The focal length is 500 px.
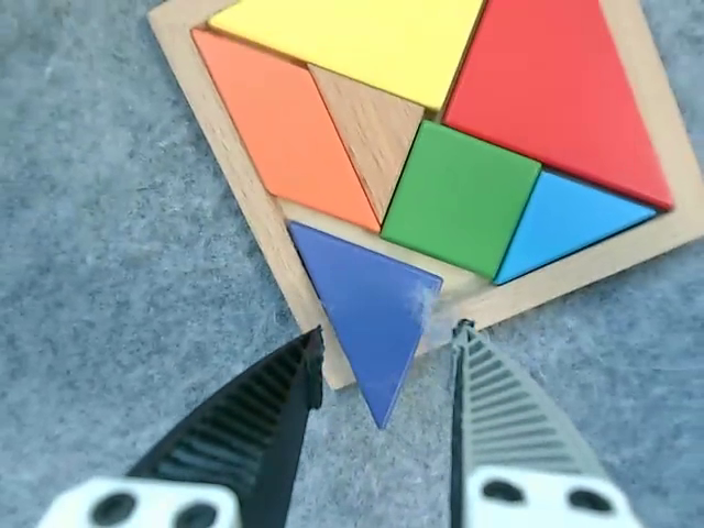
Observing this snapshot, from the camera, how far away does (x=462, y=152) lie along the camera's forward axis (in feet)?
0.450

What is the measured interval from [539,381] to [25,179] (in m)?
0.173

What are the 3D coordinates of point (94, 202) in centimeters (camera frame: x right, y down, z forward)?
(-8.0, -1.9, 15.5)

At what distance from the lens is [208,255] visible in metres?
0.156

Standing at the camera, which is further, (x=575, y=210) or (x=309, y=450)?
(x=309, y=450)

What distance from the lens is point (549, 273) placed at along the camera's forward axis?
14.4 cm

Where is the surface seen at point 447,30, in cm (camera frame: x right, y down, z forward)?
(2.5, -6.2, 13.2)

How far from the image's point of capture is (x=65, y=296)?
16.1cm

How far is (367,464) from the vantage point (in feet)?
0.548

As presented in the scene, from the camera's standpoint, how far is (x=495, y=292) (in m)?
0.147

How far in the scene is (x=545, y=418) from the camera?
0.300ft

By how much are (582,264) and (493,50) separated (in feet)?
0.211

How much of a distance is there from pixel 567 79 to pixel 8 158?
0.166m

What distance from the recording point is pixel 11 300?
16.2cm

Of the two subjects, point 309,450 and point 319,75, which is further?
point 309,450

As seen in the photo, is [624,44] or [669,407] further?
[669,407]

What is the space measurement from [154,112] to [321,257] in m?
0.067

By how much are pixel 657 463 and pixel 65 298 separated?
7.82 inches

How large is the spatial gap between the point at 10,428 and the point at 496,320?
0.167 meters

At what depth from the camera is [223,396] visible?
9.8 centimetres

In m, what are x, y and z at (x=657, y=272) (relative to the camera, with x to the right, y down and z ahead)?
(0.092, 0.002, 0.151)
